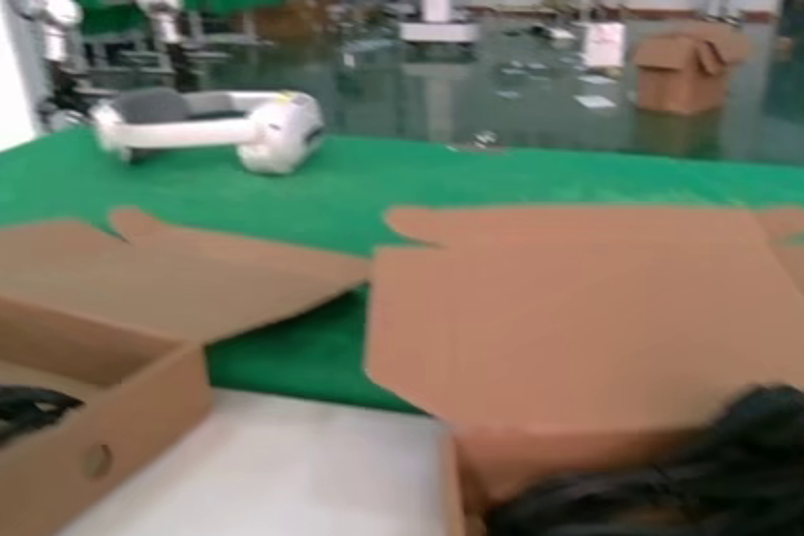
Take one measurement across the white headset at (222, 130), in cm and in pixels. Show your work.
Real size ≈ 24.3 cm
Endpoints: (95, 127), (321, 134)
Size in the image = √((321 - 95)² + (134 - 127)²) = 226 px
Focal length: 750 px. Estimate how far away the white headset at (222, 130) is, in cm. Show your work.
Depth = focal length × real size / size in the image = 750 × 24.3 / 226 = 80.6 cm
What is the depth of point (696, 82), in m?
3.26
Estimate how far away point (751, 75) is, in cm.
412.8
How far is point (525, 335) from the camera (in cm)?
42.7
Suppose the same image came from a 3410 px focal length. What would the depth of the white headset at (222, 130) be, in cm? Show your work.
Depth = focal length × real size / size in the image = 3410 × 24.3 / 226 = 366.7 cm
